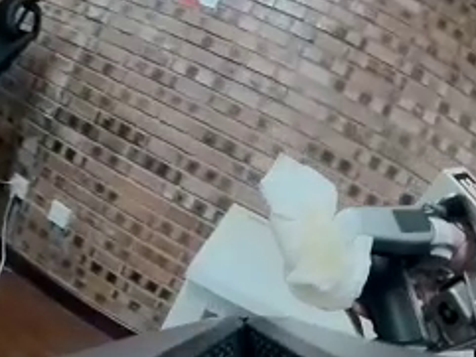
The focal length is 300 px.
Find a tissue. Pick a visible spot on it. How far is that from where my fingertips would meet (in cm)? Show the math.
Where the fingertips would meet: at (252, 302), depth ≈ 11.0 cm
Tissue: at (324, 251), depth ≈ 18.4 cm
Ahead = object depth - fingertip depth = 18.4 - 11.0 = 7.4 cm
Right of the fingertips ≈ 5.2 cm
Down from the fingertips ≈ 0.2 cm
Total distance = √(ahead² + right² + down²) = √(7.4² + 5.2² + 0.2²) = 9.0 cm
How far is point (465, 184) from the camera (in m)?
0.23
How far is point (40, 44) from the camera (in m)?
1.13
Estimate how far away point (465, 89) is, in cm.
94.7
